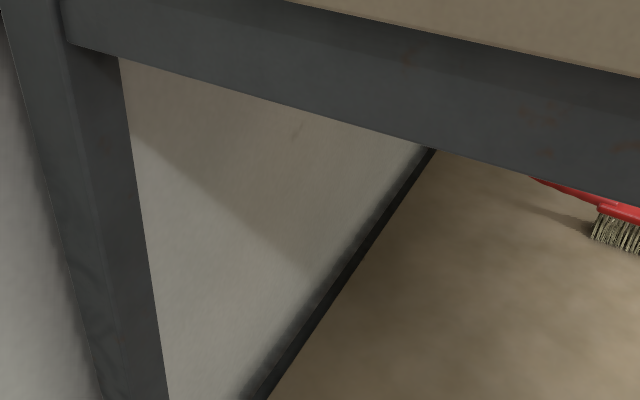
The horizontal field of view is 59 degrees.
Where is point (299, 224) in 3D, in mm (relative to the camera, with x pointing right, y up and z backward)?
(-24, -29, -664)

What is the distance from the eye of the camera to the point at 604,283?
83.5 cm

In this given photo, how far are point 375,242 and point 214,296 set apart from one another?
40.0cm

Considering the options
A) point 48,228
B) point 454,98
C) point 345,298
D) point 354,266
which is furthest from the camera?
point 354,266

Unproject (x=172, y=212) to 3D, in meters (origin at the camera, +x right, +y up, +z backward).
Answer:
(-0.109, -0.009, -0.419)

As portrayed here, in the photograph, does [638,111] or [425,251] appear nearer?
[638,111]

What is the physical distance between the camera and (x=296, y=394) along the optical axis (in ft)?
2.13

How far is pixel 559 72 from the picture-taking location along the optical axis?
150mm

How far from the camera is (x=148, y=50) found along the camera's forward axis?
21.2 cm

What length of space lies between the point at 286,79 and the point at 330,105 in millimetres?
17

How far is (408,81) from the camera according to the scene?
0.17 metres

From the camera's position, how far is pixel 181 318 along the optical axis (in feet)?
1.57

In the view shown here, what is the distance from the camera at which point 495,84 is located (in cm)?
15.9

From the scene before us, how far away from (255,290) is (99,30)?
421 millimetres

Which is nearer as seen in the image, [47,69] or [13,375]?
[47,69]

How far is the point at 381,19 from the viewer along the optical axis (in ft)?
0.50

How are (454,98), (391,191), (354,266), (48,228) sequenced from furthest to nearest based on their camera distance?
1. (391,191)
2. (354,266)
3. (48,228)
4. (454,98)

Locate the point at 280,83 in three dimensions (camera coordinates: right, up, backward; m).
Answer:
(-0.013, 0.039, -0.192)

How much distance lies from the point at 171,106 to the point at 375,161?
1.743ft

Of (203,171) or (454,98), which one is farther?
(203,171)

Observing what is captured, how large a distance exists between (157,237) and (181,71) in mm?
225

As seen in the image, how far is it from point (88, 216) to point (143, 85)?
0.10m

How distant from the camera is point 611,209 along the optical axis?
889 mm
